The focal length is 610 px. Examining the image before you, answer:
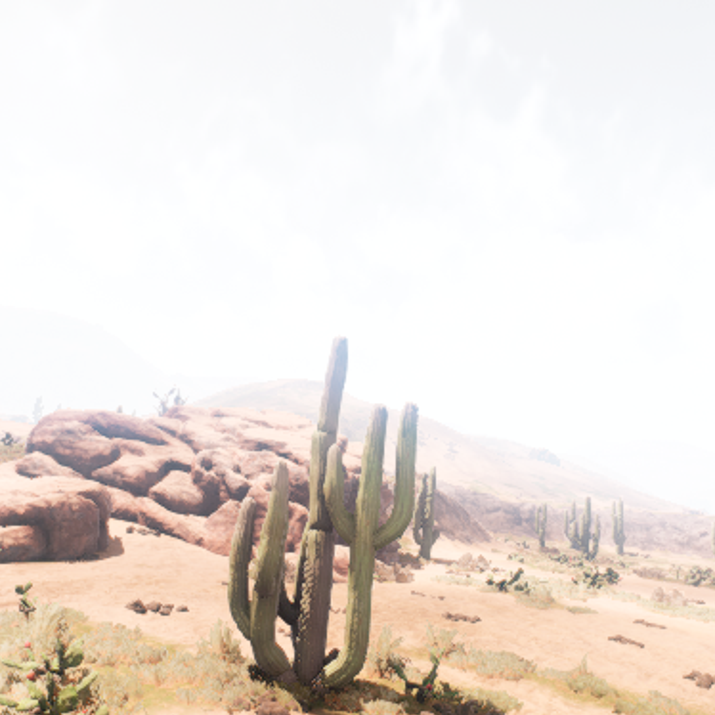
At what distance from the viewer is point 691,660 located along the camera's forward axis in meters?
10.2

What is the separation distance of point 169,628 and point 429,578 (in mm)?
10634

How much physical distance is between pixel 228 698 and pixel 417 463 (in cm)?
6684

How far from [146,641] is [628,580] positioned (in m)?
23.6

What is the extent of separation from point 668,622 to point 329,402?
38.2 feet

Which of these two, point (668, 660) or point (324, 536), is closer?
point (324, 536)

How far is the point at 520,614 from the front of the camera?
42.3 feet

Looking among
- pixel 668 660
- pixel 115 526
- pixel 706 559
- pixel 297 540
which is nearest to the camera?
pixel 668 660

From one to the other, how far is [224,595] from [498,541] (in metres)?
30.9

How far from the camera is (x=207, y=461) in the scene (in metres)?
18.8

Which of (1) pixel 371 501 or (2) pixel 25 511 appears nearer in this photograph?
(1) pixel 371 501

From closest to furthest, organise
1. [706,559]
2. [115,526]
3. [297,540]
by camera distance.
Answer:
[115,526] → [297,540] → [706,559]

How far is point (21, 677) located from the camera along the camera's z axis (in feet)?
18.6

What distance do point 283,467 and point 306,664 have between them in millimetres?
2152

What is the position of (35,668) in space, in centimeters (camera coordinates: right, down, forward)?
(-295, 286, 572)

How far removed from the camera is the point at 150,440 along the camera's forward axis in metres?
19.9

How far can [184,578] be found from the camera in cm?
1229

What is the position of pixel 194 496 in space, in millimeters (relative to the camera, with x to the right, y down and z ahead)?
(-4738, 4073, 17901)

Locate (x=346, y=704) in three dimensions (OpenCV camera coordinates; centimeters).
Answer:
(-10, 339, 604)

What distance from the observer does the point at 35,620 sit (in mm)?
6649

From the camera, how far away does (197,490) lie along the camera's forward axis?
18.2 meters

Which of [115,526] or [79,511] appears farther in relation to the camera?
[115,526]

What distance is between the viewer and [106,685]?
5.77m
